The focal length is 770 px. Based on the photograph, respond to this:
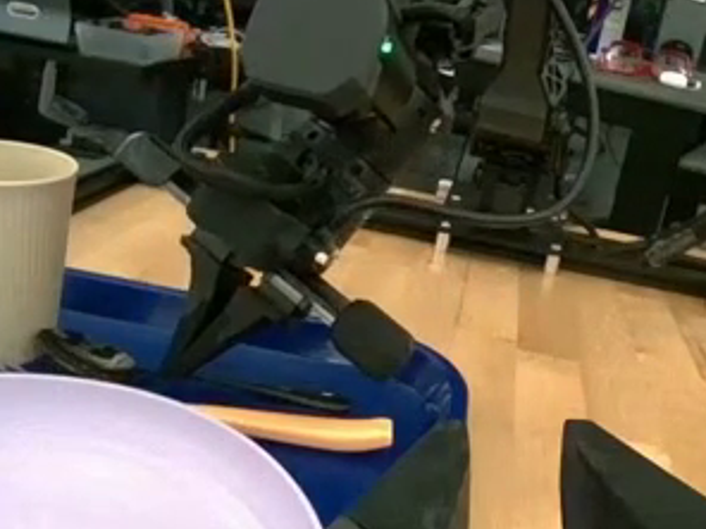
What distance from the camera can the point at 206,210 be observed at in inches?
15.58

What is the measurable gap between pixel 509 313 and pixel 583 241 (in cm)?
19.9

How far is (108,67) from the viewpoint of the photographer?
227.4 centimetres

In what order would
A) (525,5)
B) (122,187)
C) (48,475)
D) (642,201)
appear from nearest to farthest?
(48,475) < (525,5) < (122,187) < (642,201)

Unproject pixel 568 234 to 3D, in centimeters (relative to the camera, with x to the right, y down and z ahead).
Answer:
(23.4, -3.2, 81.9)

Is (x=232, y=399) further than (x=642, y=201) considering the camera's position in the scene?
No

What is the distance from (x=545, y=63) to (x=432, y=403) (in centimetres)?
34.4

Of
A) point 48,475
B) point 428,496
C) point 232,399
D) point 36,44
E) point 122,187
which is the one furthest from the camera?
point 36,44

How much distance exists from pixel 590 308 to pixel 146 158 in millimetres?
450

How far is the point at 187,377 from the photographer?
46.2cm

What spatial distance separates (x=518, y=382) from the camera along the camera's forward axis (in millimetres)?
537

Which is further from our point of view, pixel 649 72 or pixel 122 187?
pixel 649 72

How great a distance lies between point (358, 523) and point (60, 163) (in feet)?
1.409

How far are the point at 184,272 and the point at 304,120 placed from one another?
0.915ft

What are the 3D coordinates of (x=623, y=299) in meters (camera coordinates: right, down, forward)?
(0.268, 0.034, 0.740)

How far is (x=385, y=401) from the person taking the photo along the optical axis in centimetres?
47.0

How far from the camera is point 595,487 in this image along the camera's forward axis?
0.080 m

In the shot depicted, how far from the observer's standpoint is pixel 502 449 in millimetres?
453

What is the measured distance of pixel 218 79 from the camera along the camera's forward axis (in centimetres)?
265.7

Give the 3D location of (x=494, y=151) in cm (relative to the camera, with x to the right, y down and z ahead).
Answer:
(13.2, -10.4, 71.4)

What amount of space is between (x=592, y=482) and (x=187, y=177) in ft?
1.128

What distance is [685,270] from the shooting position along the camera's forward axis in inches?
31.04
